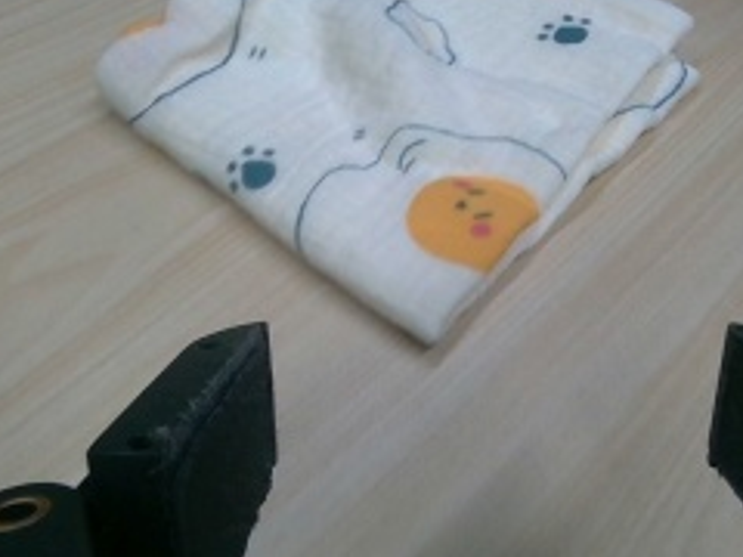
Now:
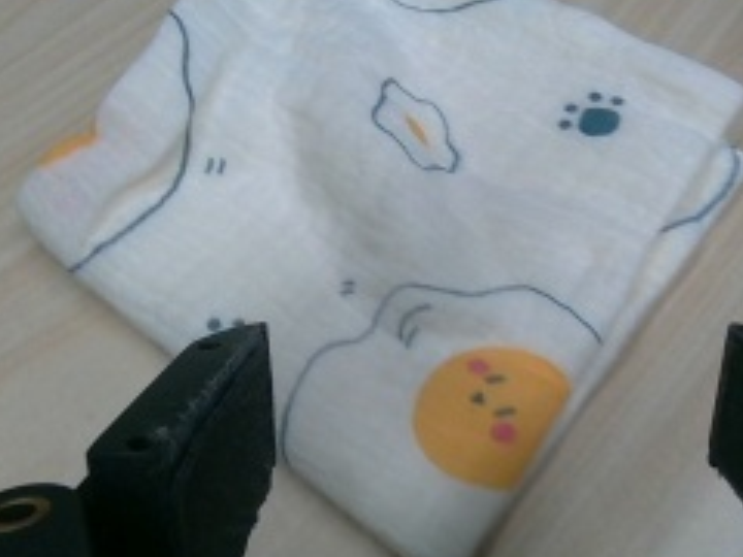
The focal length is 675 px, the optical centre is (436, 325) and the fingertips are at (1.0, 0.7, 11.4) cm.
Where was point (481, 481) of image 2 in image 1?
[460, 261]
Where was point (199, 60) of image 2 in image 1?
out of view
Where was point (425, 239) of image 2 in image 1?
[423, 93]
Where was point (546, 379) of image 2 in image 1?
[519, 199]
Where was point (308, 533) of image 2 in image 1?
[312, 312]
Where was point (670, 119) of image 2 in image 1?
[628, 34]
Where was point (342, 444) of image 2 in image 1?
[347, 227]
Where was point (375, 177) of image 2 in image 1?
[385, 51]
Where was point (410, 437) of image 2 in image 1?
[403, 228]
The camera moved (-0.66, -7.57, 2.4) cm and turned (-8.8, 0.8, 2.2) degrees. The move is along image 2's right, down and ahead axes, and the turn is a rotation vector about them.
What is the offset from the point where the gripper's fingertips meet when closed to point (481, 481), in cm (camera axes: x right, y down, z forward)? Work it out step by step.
In image 1: (460, 261)
Lens distortion: small
Without the rotation = (460, 261) rotated by (8.8, -0.8, -2.2) degrees = (447, 153)
Parallax in y = 153 - 481 = -328 px
Pixels from centre = 153 - 325 = -172 px
Depth = (focal length × move down - pixels from centre × move ahead) / parallax = (675 × (-7.57) - (-172) × 2.4) / (-328) = (-5109.75 - (-412.8)) / (-328) = -4696.95 / (-328) = 14.3 cm
Right of the camera = (x - centre x) × depth / focal length = (481 - 436) × 14.3 / 675 = 1.0 cm
Down from the camera = (y - centre y) × depth / focal length = (481 - 325) × 14.3 / 675 = 3.3 cm
From the fingertips = (right, down, depth) - fingertips = (1.0, 3.3, 14.3) - (1.0, 0.7, 11.4) = (0.0, 2.6, 2.9) cm
Is that point where the fingertips would close? no
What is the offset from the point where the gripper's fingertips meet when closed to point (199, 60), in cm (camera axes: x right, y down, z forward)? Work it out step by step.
In image 1: out of view, so can't triangulate
Depth ≈ 17.9 cm
Right of the camera = (x - centre x) × depth / focal length = (199 - 436) × 17.9 / 675 = -6.3 cm
Down from the camera = (y - centre y) × depth / focal length = (60 - 325) × 17.9 / 675 = -7.0 cm
From the fingertips = (right, down, depth) - fingertips = (-6.3, -7.0, 17.9) - (1.0, 0.7, 11.4) = (-7.3, -7.7, 6.5) cm
Is that point where the fingertips would close? no
